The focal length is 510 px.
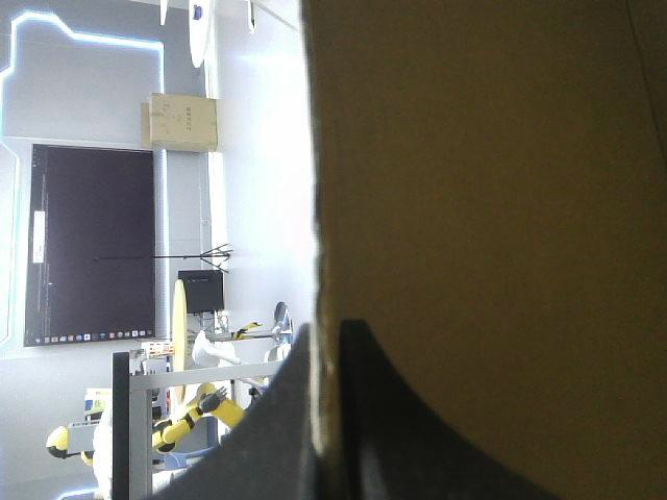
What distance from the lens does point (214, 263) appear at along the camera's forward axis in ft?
13.295

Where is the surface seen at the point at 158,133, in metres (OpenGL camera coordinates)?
(-1.278, 0.681, -3.888)

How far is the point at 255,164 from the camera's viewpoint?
3382 millimetres

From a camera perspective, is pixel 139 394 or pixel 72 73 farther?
pixel 72 73

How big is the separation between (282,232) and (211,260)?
1.316 metres

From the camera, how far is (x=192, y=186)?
161.47 inches

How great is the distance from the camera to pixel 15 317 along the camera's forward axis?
11.711ft

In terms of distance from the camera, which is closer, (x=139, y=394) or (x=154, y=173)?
(x=139, y=394)

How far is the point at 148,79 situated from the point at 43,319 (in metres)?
1.951

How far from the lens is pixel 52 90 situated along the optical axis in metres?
3.847

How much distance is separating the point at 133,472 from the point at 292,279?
5.633 feet

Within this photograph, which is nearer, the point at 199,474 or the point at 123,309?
the point at 199,474

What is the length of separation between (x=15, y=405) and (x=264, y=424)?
421.4 centimetres

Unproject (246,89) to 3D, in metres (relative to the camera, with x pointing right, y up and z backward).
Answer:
(-0.574, 0.941, -3.583)

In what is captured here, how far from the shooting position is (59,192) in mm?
3766

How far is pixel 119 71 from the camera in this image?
4.028 meters

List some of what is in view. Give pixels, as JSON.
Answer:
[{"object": "box", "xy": [491, 208]}]

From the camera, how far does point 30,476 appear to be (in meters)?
3.498
